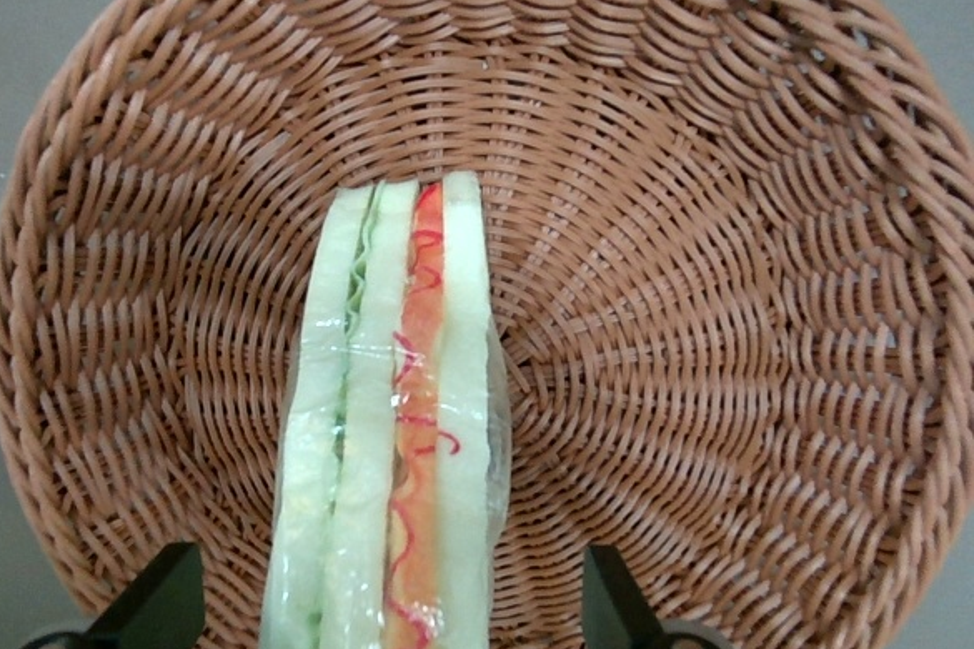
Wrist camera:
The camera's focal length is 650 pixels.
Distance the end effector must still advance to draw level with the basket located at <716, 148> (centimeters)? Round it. 6 cm
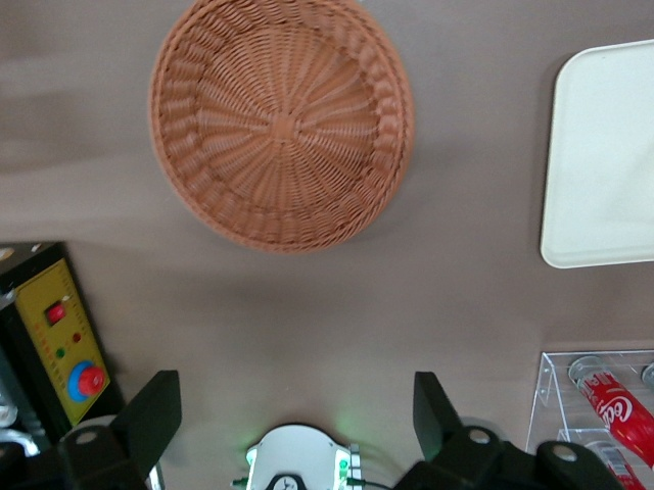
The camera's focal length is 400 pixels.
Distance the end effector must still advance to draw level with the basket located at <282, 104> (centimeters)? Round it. 33 cm
